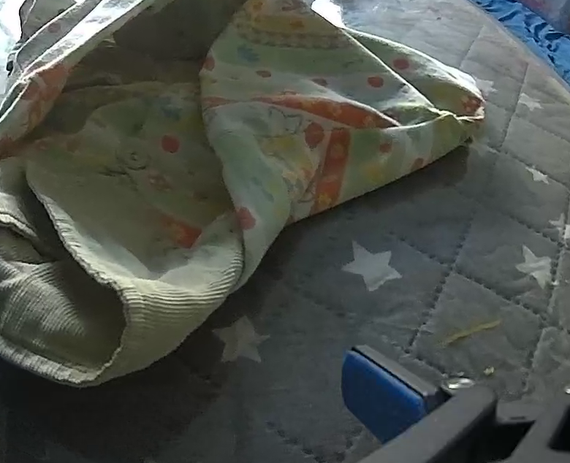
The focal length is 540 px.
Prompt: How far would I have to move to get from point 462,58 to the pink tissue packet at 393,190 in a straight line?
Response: I can't tell, because I don't see any pink tissue packet.

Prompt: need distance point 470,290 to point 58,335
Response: About 6.8 in.

